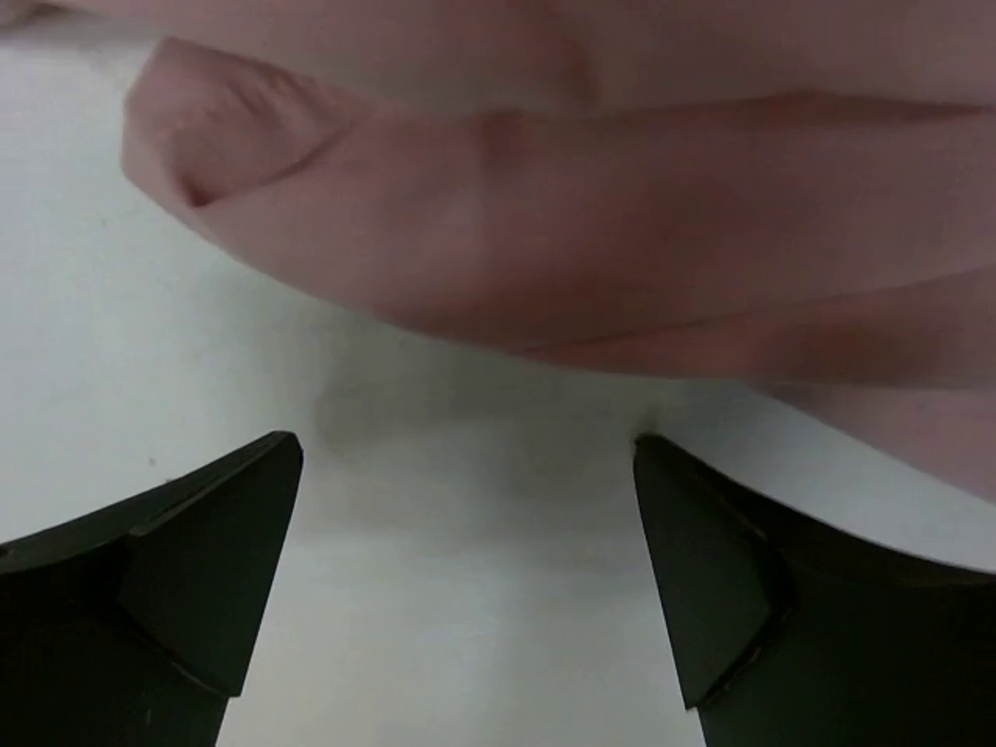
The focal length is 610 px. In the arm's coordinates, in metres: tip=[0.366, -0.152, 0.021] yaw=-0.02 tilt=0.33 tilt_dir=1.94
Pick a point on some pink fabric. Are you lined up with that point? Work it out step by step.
Pink fabric: at (603, 185)
Spot straight below the gripper: (469, 430)
Gap right in the picture: about 0.028 m
Gap up in the picture: about 0.063 m
Picture right, in the arm's axes = (cos(yaw), sin(yaw)) = (cos(-0.02), sin(-0.02)) = (1.000, -0.020)
Picture up, in the arm's axes = (-sin(yaw), cos(yaw)) = (0.020, 1.000)
Move = gap right * picture right + gap up * picture up = 0.028 * (1.000, -0.020) + 0.063 * (0.020, 1.000) = (0.029, 0.062) m
Target = tip + move = (0.366, -0.152) + (0.029, 0.062) = (0.395, -0.090) m
Distance to move = sqrt(0.029^2 + 0.062^2) = 0.068 m
Lined up (within 0.02 m)? 0.068 >= 0.02, so no
